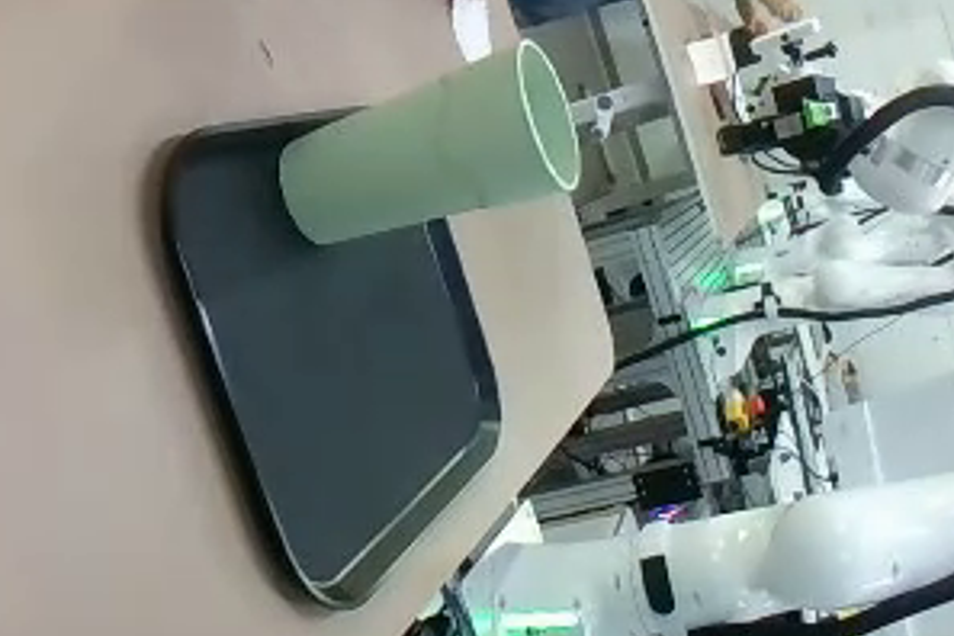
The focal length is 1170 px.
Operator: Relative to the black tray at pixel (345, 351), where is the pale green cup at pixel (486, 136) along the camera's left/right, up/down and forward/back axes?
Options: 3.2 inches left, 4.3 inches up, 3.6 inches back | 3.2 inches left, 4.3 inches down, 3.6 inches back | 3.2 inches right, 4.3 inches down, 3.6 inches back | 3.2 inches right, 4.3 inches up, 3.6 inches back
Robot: 3.2 inches right, 4.3 inches up, 3.6 inches back
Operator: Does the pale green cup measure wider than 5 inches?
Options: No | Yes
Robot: No
